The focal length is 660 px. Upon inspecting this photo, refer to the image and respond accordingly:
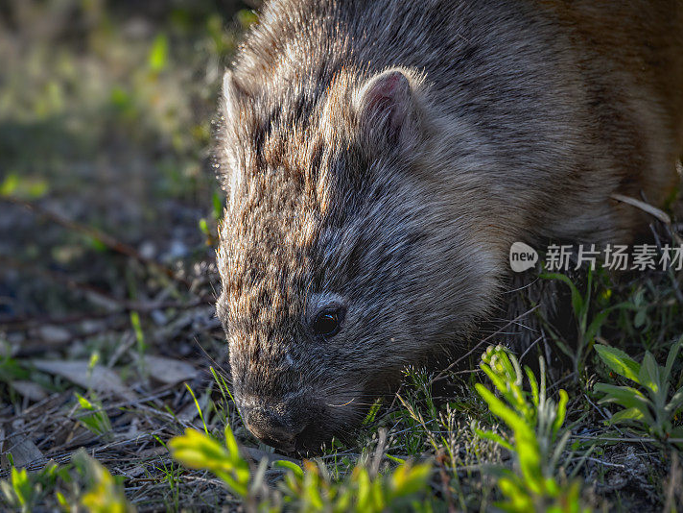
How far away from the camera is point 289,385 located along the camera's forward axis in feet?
8.15

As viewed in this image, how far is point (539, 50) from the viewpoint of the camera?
2846 mm

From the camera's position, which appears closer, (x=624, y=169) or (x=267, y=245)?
(x=267, y=245)

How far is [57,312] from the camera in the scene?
4.50 metres

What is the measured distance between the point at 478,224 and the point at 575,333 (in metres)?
0.73

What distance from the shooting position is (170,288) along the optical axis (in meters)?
3.89

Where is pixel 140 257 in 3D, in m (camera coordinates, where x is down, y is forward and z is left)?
(0.01, 3.98, 1.20)

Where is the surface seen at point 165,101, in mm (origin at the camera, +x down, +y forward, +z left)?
(-1421, 6091, 1615)

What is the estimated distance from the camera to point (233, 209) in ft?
8.85

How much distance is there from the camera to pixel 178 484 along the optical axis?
233 cm

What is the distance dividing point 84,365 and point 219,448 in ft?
7.15

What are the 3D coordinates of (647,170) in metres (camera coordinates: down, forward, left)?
(-0.40, 3.13, -1.44)

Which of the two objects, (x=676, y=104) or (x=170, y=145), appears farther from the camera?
(x=170, y=145)

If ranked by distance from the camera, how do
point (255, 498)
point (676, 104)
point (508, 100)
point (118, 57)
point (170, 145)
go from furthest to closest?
1. point (118, 57)
2. point (170, 145)
3. point (676, 104)
4. point (508, 100)
5. point (255, 498)

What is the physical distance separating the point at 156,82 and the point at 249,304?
463 centimetres

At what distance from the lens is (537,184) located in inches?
111

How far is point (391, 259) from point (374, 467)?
2.99 ft

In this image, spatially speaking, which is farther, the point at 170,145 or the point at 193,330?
the point at 170,145

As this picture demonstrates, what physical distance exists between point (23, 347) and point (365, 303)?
248cm

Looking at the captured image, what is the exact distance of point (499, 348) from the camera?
2.44 meters

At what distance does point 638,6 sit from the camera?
3.08 meters

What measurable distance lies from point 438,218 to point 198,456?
137 cm

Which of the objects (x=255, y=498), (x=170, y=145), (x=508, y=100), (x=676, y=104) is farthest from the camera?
(x=170, y=145)
